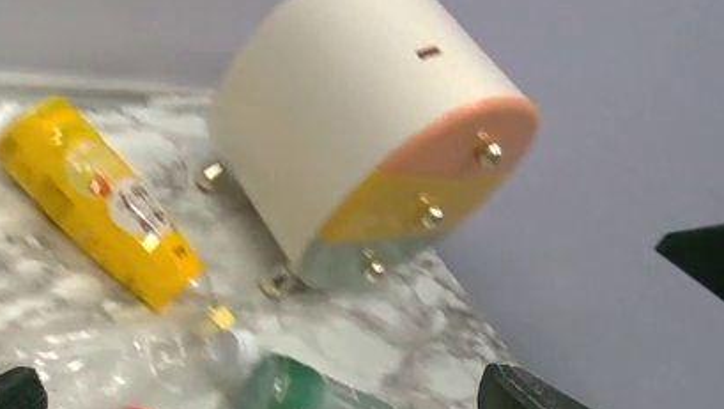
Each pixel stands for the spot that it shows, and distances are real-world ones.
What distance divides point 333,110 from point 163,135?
22.2cm

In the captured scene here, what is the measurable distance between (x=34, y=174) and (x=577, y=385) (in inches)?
25.79

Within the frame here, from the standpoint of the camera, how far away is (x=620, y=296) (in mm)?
877

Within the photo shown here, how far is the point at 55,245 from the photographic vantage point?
0.56m

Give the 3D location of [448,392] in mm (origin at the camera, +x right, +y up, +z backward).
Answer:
(85, -188, -762)

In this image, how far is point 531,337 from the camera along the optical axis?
933 mm

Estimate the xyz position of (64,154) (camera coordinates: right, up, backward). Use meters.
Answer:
(-0.211, 0.035, -0.534)

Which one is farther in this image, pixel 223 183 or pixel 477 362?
pixel 477 362

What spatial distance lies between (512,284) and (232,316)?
0.43 m

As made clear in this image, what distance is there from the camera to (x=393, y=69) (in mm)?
593

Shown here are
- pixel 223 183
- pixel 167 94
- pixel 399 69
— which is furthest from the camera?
pixel 167 94

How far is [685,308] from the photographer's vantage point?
0.84m

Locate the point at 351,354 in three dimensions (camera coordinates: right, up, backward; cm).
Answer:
(-1.1, -13.9, -69.9)

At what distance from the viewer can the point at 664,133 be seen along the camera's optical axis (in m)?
0.85

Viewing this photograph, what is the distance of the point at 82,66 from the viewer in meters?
0.71

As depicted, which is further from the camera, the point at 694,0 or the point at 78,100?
the point at 694,0

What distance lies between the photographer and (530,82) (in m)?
0.92

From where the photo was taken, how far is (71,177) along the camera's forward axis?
1.749 feet

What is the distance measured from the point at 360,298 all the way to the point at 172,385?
0.895ft

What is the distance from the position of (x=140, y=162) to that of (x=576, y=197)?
49.0 centimetres

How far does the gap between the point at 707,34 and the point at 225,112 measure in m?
0.49

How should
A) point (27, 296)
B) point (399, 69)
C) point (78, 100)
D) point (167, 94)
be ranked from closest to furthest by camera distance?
point (27, 296) → point (399, 69) → point (78, 100) → point (167, 94)

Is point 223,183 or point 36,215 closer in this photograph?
point 36,215
